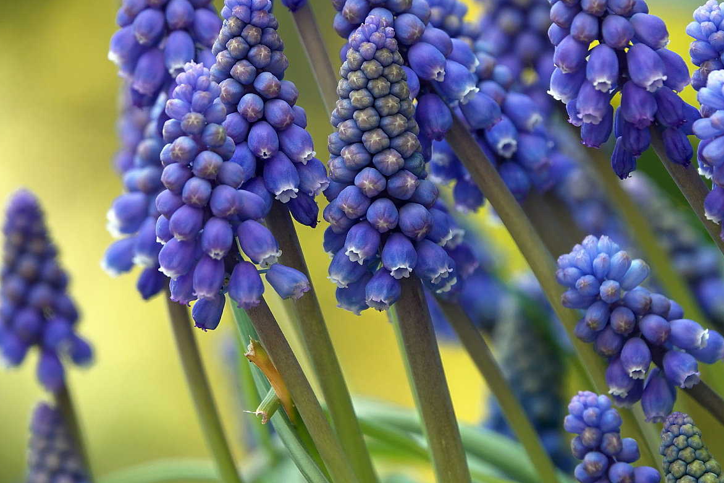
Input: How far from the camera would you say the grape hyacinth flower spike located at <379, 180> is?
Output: ~19.5 cm.
